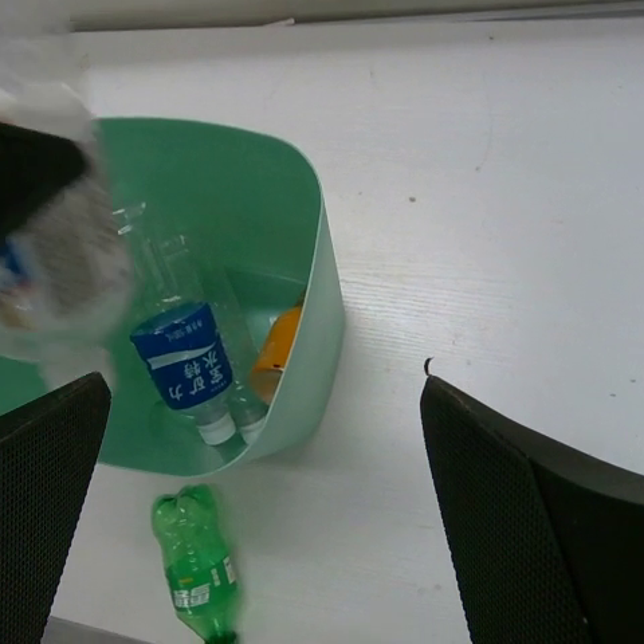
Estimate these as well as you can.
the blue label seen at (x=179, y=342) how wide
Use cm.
6.1 centimeters
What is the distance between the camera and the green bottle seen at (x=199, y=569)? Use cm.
46.3 centimeters
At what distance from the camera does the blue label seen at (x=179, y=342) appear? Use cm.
40.5 centimeters
